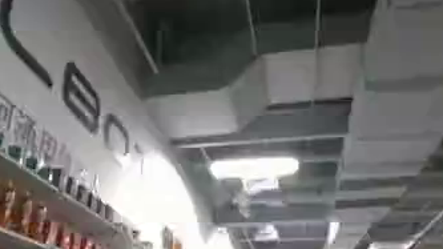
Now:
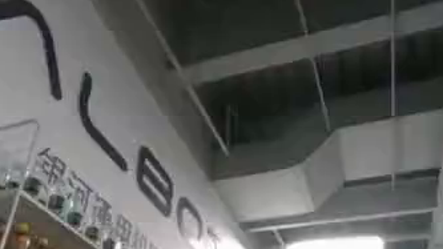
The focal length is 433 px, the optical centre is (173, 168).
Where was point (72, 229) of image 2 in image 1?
out of view
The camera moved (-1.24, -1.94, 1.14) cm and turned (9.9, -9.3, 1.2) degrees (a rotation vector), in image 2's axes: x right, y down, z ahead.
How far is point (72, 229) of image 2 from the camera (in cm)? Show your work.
Match in image 1: out of view, so can't triangulate
Depth: about 153.3 cm
